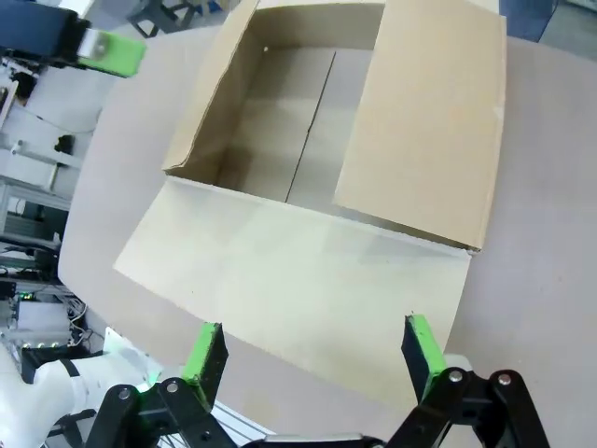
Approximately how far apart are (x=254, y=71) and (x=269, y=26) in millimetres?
76

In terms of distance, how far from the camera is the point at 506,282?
0.312m

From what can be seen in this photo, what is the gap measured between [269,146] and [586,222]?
41.4 centimetres

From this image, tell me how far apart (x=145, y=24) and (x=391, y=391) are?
2.465 m

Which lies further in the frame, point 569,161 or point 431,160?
point 569,161

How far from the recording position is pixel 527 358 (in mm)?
288

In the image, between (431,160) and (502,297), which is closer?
(431,160)

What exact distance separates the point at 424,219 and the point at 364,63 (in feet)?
0.904

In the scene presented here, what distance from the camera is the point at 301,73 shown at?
1.471 feet

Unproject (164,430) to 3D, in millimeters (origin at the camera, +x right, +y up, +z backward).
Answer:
(-44, -65, -91)

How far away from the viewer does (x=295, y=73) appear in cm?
45.3

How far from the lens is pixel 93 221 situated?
0.599 meters

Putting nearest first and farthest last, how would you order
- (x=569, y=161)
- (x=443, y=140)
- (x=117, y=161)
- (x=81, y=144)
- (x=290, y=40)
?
(x=443, y=140) < (x=569, y=161) < (x=290, y=40) < (x=117, y=161) < (x=81, y=144)

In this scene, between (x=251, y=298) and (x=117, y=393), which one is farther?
(x=251, y=298)

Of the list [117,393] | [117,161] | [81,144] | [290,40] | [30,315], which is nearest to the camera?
[117,393]

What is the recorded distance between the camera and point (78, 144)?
210.0cm

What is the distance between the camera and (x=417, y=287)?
9.75 inches

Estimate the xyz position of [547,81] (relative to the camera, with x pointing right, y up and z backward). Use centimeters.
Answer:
(31.2, 18.9, -31.3)

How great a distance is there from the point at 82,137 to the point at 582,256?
274.3cm

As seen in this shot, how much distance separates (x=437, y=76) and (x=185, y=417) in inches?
11.37

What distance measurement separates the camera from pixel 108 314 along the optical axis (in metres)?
0.542

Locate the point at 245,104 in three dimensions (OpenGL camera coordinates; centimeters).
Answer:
(-8.0, 19.1, -47.8)

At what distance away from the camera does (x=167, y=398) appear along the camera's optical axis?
3.47 inches
